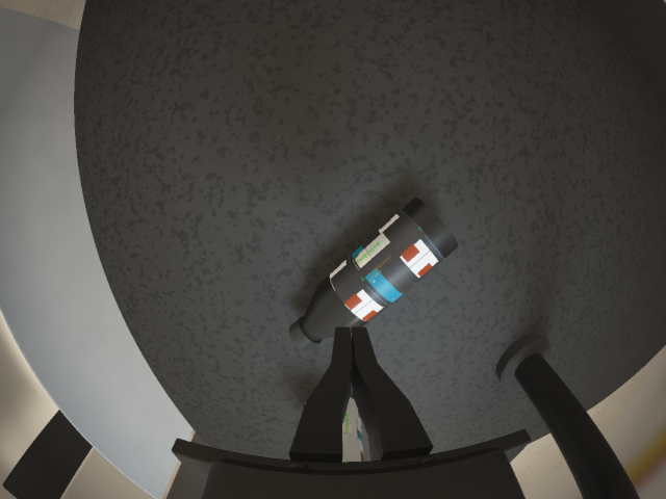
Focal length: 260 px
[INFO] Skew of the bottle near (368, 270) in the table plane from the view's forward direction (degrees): 42
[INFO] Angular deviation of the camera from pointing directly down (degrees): 18
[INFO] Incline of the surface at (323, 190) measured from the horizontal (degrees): 0
